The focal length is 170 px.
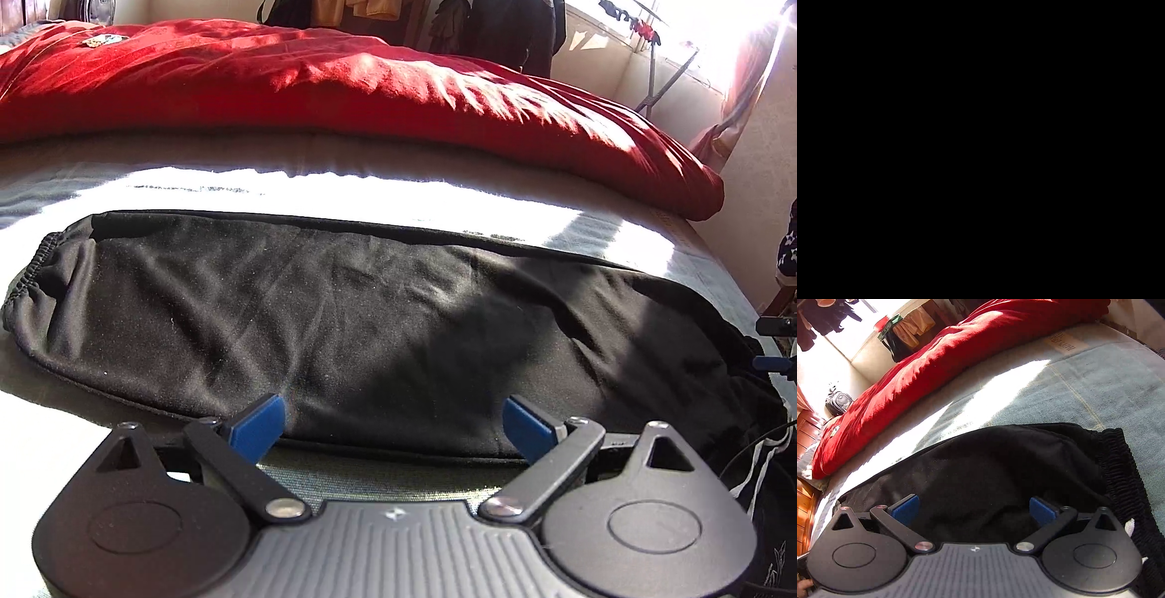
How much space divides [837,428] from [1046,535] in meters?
1.193

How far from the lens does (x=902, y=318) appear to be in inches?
41.07

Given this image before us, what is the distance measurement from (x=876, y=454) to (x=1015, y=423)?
1.536 ft

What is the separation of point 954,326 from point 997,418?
1.596ft

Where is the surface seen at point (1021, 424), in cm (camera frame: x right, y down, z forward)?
(7.0, -5.0, 25.2)

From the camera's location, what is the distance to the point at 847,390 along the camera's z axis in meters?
1.624

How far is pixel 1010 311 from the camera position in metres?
0.354

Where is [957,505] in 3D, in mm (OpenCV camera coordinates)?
(-24, 64, 220)

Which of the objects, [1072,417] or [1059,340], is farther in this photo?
[1059,340]

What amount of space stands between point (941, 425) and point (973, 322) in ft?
1.177

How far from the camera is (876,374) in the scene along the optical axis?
1.948 m

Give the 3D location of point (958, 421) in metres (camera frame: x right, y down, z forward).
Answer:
(-0.034, -0.072, 0.340)

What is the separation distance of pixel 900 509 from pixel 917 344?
5.454ft

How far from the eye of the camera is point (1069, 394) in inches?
9.40

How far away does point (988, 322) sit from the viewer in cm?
36.6

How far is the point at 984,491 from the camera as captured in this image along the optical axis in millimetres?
210

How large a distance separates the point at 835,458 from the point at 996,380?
2.829ft

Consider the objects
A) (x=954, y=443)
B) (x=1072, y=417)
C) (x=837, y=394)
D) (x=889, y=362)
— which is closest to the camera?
(x=1072, y=417)

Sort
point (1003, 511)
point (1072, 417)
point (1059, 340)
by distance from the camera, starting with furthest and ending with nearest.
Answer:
point (1059, 340)
point (1072, 417)
point (1003, 511)

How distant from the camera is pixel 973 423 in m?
0.314

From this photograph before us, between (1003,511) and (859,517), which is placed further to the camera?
(1003,511)

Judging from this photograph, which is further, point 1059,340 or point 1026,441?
point 1059,340

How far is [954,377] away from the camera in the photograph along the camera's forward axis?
1.529 feet
